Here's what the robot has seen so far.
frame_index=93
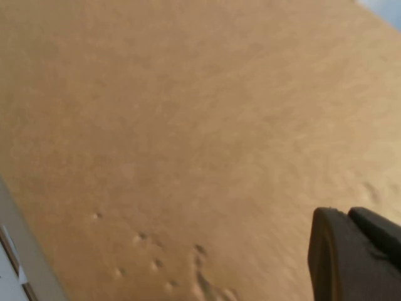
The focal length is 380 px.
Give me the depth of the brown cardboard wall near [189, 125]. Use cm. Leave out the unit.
16.6

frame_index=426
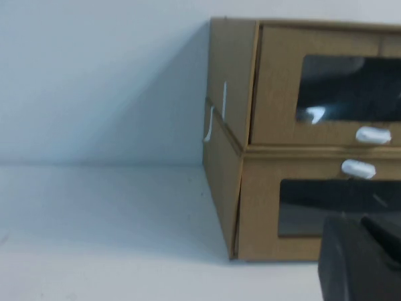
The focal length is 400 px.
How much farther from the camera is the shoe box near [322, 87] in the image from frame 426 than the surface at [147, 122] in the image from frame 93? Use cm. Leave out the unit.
25.9

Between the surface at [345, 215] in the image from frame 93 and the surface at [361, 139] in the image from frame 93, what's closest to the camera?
surface at [345, 215] in the image from frame 93

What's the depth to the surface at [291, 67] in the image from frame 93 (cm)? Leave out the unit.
21.4

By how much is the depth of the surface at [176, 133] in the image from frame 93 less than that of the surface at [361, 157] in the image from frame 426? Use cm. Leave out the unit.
28.4

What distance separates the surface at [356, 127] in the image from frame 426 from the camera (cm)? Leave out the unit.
43.8

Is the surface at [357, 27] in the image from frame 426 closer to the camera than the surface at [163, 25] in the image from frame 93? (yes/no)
No.

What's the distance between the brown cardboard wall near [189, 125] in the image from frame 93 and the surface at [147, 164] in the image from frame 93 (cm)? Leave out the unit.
3.0

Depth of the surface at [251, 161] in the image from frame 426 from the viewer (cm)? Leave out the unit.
43.0

